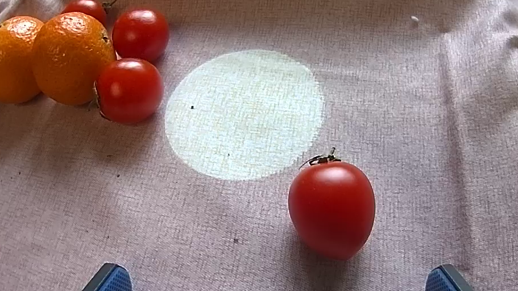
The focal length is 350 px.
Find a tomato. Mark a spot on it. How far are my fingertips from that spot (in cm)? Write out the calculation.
Where the fingertips would meet: pixel (285, 263), depth: about 12.9 cm
Tomato: pixel (332, 196), depth: about 10.1 cm
Ahead = object depth - fingertip depth = 10.1 - 12.9 = -2.8 cm
Right of the fingertips: about 1.3 cm
Down from the fingertips: about -2.8 cm
Distance = sqrt(ahead^2 + right^2 + down^2) = sqrt((-2.8)^2 + 1.3^2 + (-2.8)^2) = 4.2 cm
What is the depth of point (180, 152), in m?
0.134
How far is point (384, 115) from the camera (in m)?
0.139
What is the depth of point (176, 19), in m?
0.168
